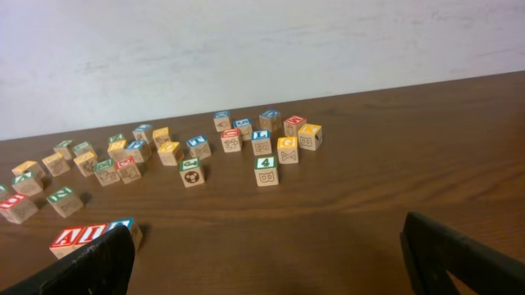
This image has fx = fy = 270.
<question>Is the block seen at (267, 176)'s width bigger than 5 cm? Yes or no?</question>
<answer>no</answer>
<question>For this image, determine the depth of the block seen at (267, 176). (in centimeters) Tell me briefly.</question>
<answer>Estimated at 36.9 cm.</answer>
